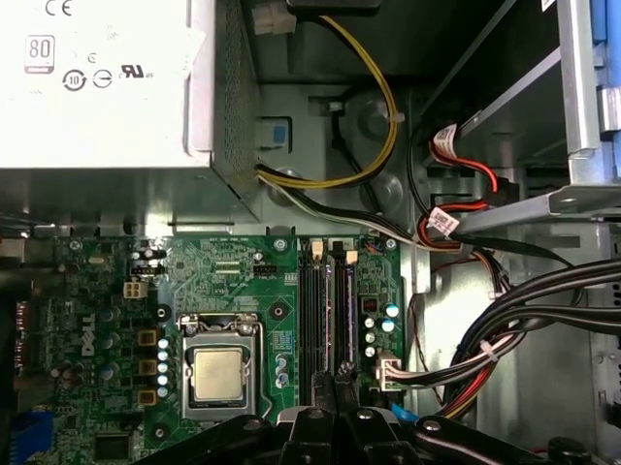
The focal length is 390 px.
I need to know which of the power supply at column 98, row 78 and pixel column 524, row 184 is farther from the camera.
Pixel column 524, row 184 sits farther back.
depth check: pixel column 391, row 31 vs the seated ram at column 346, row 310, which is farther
The seated ram at column 346, row 310.
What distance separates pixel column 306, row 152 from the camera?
About 26.8 centimetres from the camera.
